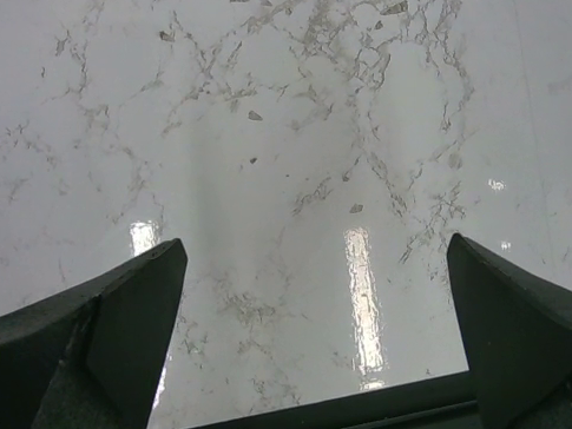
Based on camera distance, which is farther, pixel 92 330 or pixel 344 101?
pixel 344 101

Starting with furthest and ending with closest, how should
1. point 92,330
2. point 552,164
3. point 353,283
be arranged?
point 552,164 > point 353,283 > point 92,330

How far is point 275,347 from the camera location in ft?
1.127

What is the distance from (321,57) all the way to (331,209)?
0.119m

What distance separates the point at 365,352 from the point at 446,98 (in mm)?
214

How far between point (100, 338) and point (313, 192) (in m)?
0.263

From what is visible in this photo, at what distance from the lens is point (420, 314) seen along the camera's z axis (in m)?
0.360

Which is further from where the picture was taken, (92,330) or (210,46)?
(210,46)

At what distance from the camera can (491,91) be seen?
1.228 feet

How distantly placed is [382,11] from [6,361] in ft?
1.204

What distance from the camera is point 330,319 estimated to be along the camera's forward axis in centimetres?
35.0

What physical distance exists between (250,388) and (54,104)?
0.243 meters

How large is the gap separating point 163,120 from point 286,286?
0.493 ft

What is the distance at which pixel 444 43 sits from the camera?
1.213 feet

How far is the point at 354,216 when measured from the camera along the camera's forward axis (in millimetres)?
355

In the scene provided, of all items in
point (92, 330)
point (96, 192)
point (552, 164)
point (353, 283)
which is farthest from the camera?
point (552, 164)

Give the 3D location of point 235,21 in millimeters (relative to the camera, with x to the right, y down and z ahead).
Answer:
(-38, -146, 346)

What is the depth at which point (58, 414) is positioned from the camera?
0.083 meters

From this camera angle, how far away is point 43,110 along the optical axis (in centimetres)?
32.6

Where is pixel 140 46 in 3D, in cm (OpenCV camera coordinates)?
(-10.5, -12.2, 33.6)

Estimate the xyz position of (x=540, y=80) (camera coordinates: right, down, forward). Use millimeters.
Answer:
(222, -117, 382)

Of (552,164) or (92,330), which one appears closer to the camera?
(92,330)

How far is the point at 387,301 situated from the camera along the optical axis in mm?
356
